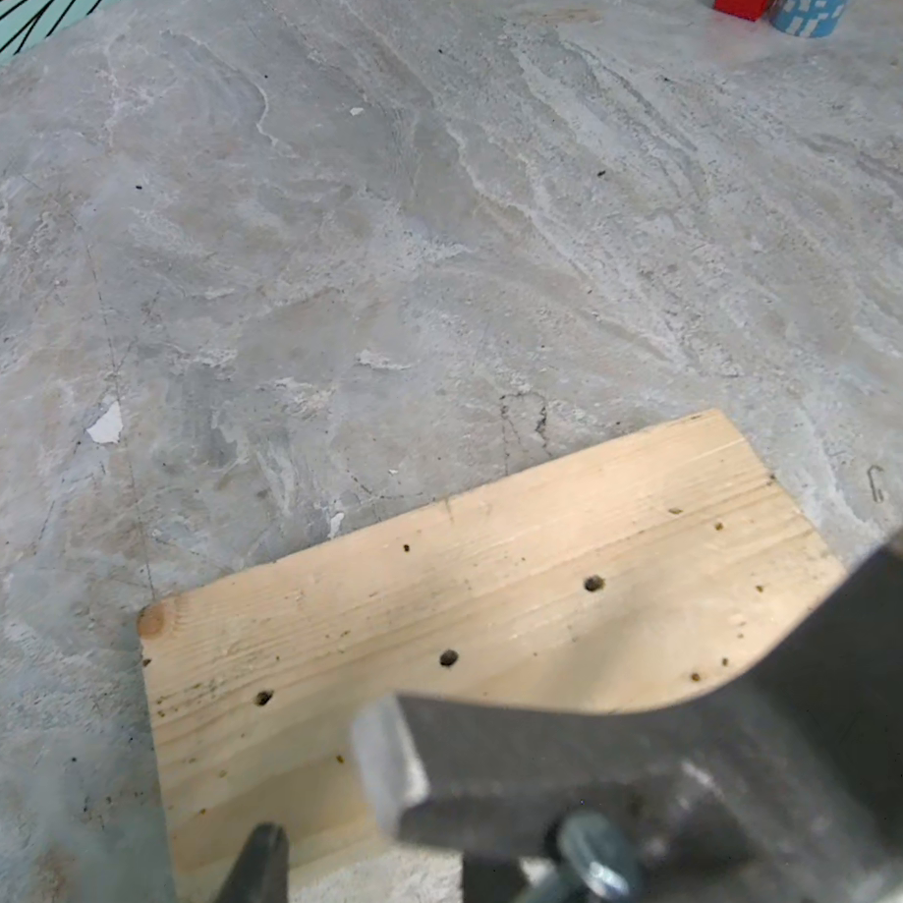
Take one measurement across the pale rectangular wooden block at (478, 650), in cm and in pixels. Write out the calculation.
True size ≈ 20.2 cm
Edge pixels: (159, 764), (814, 530)
Apparent size = √((814 − 159)² + (764 − 530)²) = 696 px
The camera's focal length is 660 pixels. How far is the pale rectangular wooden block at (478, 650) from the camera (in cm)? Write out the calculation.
Distance from the camera = focal length × true size / apparent size = 660 × 20.2 / 696 = 19.2 cm
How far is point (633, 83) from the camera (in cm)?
40.9
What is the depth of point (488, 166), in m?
0.372
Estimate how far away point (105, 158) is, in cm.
39.6
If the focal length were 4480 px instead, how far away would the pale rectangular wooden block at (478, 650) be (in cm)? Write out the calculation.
Distance from the camera = focal length × true size / apparent size = 4480 × 20.2 / 696 = 130.0 cm
